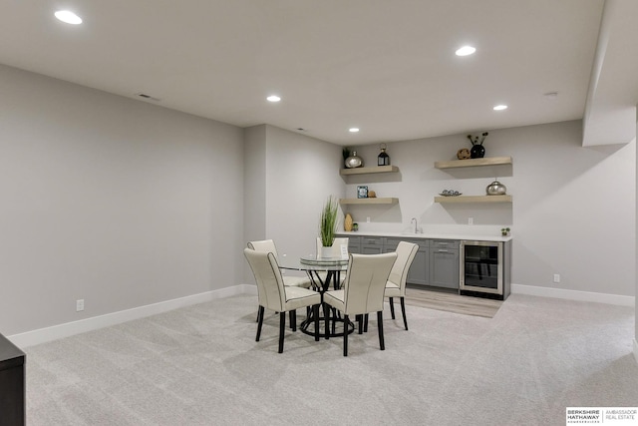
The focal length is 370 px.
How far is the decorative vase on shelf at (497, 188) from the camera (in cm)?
584.4
